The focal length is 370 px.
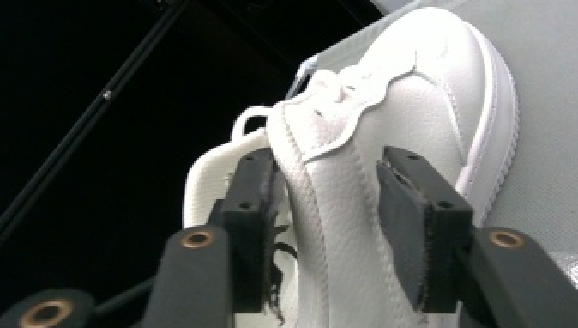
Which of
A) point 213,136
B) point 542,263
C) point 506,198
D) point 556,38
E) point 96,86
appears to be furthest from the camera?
point 213,136

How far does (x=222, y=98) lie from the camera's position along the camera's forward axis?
4.088 ft

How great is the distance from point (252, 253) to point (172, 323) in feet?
0.084

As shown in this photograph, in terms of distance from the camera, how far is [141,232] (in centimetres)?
108.8

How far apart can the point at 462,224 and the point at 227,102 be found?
4.030 ft

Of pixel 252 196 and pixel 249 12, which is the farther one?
pixel 249 12

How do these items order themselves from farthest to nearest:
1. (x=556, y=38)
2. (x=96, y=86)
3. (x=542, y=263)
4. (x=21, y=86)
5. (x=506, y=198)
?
(x=96, y=86), (x=21, y=86), (x=556, y=38), (x=506, y=198), (x=542, y=263)

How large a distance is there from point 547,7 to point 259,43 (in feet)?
3.835

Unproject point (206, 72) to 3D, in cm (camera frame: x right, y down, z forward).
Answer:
(-26.9, -29.8, 122.1)

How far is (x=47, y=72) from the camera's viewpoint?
982mm

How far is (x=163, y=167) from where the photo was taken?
3.711ft

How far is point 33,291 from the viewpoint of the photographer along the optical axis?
93.8 centimetres

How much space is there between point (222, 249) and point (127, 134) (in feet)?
3.641

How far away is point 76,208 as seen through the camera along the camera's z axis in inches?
39.22

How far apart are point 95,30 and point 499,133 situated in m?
1.158

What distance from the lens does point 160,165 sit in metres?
1.125

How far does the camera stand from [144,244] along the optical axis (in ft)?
3.577

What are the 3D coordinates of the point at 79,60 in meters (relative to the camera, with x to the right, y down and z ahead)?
(-0.576, -0.284, 1.028)

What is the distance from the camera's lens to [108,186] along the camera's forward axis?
41.05 inches

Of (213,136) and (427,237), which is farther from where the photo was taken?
(213,136)

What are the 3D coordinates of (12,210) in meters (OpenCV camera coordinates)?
(-0.667, 0.112, 0.913)

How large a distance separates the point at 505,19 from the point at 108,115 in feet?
3.430
